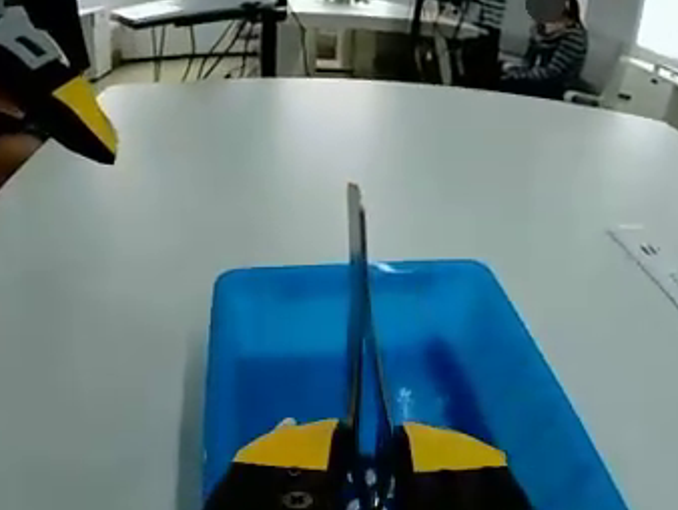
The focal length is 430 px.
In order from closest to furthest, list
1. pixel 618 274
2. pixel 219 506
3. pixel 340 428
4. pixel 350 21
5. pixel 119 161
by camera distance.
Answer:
pixel 219 506 → pixel 340 428 → pixel 618 274 → pixel 119 161 → pixel 350 21

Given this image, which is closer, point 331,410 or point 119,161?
point 331,410

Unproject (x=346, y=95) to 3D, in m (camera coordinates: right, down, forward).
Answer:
(0.008, -0.227, 0.573)

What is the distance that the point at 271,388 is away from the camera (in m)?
0.188

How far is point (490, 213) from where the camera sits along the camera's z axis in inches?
13.00

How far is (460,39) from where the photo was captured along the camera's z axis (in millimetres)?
1937

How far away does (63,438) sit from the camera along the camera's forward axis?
5.89 inches

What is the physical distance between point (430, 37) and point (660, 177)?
1767mm

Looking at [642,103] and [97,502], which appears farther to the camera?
[642,103]

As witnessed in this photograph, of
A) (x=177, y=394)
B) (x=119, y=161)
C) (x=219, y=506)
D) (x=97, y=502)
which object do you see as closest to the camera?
(x=219, y=506)

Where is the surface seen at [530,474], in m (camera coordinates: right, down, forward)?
(0.071, 0.085, 0.134)

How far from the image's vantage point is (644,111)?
2.295m

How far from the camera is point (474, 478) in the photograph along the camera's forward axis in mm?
76

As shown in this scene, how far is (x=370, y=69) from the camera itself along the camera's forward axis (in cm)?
263.4

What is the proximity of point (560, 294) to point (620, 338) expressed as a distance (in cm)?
5.2

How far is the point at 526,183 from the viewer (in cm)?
38.4

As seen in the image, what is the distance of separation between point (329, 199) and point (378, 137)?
154 millimetres

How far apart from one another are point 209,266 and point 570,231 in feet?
0.920

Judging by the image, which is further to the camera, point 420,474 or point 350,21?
point 350,21

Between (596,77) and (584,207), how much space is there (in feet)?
6.487

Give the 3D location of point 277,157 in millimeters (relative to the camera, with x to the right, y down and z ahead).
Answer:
(-58, -91, 388)

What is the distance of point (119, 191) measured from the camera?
1.055 feet

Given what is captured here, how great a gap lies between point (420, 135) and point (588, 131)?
12.81 inches
